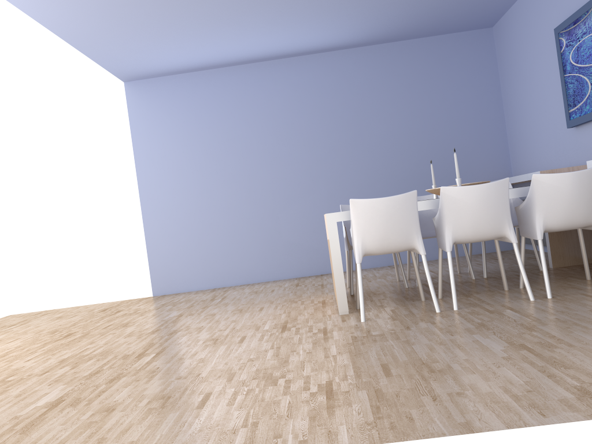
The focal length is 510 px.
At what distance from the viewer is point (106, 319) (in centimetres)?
491

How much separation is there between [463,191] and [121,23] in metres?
3.43

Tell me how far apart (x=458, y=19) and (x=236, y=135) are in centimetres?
289

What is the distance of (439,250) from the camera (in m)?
3.67

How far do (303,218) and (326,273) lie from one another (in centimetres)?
73

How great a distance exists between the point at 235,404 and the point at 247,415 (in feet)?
0.52

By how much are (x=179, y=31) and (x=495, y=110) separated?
378 centimetres

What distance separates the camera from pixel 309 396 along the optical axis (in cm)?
203

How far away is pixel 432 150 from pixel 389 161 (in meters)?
0.53

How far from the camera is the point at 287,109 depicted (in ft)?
20.7

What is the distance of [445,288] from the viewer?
13.4 feet

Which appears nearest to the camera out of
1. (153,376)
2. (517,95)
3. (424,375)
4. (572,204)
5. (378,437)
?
(378,437)

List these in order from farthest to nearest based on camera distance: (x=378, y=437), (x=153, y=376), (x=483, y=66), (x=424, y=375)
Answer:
(x=483, y=66) → (x=153, y=376) → (x=424, y=375) → (x=378, y=437)

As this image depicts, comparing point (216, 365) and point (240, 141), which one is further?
point (240, 141)

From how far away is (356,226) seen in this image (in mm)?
3367

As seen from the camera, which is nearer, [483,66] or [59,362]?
[59,362]

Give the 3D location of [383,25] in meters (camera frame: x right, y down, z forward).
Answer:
(0.95, -2.16, 5.62)

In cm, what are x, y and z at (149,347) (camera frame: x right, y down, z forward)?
(-97, 83, 339)

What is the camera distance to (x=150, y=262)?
6399 mm

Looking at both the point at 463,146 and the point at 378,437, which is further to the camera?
the point at 463,146

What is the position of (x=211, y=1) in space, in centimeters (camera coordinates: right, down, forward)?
(-74, -193, 448)

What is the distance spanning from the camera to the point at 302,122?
20.7 ft

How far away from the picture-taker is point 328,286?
5.15 m
